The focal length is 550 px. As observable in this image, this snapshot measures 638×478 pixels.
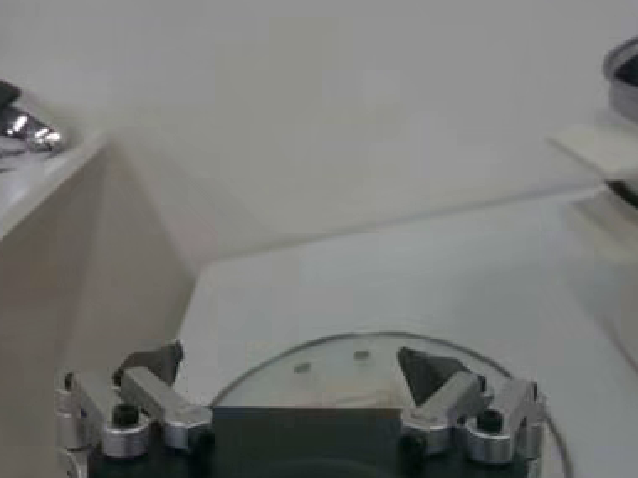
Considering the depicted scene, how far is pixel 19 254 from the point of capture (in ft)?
2.395

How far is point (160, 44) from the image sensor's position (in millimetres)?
618

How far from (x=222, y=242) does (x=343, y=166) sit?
0.621 ft

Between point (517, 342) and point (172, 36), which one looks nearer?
point (517, 342)

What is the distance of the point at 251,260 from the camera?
701mm

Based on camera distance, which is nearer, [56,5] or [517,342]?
[517,342]

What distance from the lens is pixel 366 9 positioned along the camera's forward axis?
24.05 inches

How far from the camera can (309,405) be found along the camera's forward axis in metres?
0.439

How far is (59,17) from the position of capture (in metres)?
0.601

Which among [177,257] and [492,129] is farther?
[177,257]

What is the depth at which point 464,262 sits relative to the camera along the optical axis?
611mm

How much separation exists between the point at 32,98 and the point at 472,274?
0.534 metres

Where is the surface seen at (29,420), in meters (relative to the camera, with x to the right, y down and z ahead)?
(-0.467, 0.292, 0.858)

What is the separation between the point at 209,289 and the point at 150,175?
16.5cm

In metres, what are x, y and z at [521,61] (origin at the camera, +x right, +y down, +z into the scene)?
(0.229, -0.203, 0.642)

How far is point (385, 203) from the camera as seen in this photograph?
0.711 metres

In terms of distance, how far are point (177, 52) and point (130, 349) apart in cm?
43.7
